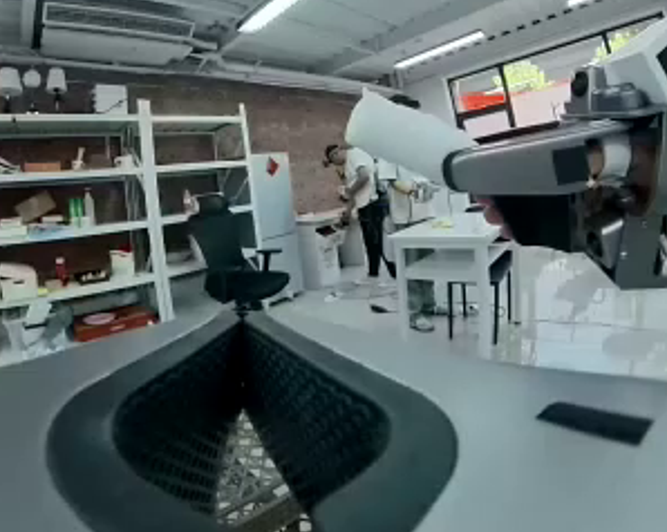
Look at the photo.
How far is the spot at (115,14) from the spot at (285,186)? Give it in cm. 226.2 cm or so.
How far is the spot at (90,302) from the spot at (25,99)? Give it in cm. 181.7 cm or so.
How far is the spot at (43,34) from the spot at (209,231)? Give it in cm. 204.1 cm or so.
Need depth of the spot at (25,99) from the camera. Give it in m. Around 1.696 m.
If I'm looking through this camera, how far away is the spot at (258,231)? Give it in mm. The camera is 3093 mm from the spot at (258,231).
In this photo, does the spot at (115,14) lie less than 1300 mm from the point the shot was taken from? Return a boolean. false
